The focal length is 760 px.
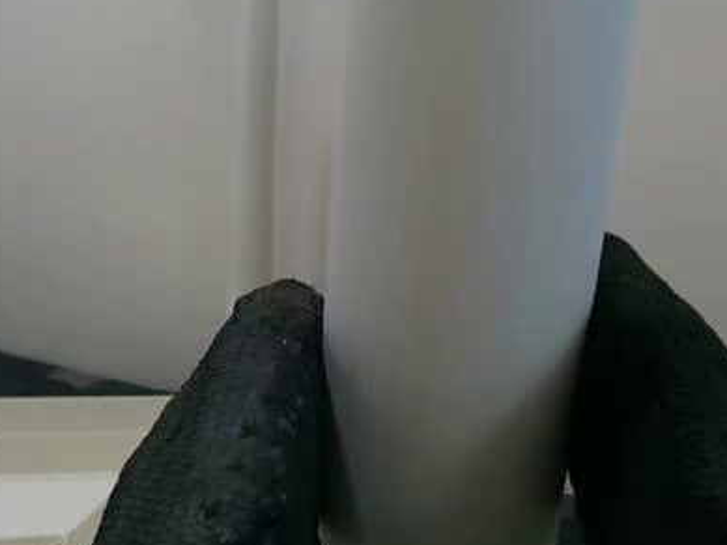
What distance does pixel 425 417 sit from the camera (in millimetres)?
75

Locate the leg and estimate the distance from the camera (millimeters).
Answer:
(490,157), 66 millimeters

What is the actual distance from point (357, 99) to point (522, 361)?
0.096 ft

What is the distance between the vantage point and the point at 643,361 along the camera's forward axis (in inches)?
2.70

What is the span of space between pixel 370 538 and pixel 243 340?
2.6 cm

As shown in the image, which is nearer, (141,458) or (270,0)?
(141,458)

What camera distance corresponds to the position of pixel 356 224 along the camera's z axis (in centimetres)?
7.4

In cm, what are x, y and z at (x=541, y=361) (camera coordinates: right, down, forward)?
(1.7, 0.9, 7.4)

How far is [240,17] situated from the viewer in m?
0.55

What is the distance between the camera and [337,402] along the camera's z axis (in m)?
0.08

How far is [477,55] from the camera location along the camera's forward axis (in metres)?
0.06

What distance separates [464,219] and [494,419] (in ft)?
0.07

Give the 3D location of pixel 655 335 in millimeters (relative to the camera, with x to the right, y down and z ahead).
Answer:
(27, 6, 70)

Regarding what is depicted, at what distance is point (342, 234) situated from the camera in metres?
0.08

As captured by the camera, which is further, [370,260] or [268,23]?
[268,23]

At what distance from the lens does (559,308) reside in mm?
73
